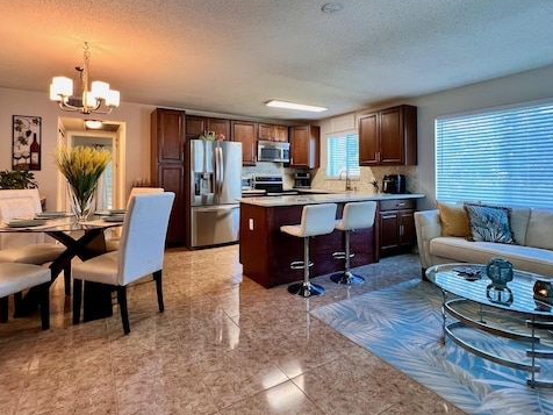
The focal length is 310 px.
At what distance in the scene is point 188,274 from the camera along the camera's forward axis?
3.70 meters

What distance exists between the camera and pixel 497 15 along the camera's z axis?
234cm

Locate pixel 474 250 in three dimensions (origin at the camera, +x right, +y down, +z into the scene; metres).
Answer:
(1.96, 0.42, 3.09)

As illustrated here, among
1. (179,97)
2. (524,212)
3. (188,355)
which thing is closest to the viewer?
(188,355)

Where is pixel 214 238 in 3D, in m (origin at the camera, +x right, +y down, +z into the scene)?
(-1.05, 0.52, 5.12)

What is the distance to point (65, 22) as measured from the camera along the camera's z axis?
235 cm

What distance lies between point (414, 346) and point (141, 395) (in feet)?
5.74

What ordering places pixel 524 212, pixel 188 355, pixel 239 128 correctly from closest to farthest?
pixel 188 355 → pixel 524 212 → pixel 239 128

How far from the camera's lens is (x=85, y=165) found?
249 centimetres

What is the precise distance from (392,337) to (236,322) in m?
1.19

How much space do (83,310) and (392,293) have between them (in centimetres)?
286

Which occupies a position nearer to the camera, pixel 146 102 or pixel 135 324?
pixel 135 324

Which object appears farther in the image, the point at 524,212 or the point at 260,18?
the point at 524,212

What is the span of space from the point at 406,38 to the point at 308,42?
33.5 inches

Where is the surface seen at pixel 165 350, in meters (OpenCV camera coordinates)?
(-0.75, 0.97, 2.06)

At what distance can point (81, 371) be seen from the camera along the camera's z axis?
183cm

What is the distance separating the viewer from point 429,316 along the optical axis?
2610 mm

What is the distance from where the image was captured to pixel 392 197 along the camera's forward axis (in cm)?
432

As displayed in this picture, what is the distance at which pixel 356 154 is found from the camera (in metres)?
5.70

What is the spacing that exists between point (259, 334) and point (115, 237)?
8.13ft

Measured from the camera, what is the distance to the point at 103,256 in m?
2.53

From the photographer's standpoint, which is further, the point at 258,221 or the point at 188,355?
the point at 258,221

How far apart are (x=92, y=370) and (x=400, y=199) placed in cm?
406
